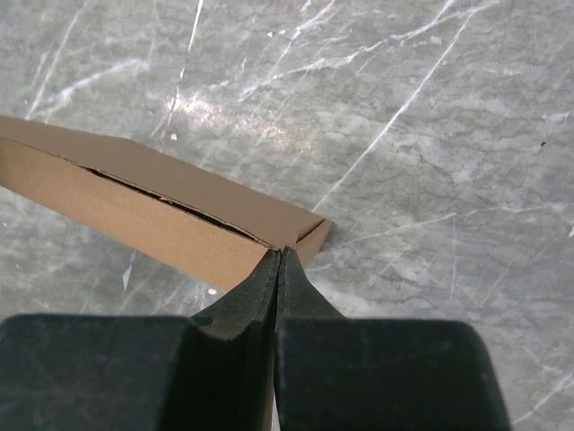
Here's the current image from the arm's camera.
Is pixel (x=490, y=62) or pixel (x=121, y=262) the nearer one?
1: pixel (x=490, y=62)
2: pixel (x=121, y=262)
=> 1
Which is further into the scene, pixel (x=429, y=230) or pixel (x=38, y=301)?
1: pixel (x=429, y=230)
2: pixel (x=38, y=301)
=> 2
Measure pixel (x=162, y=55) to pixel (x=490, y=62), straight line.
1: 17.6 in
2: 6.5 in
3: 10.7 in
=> 3
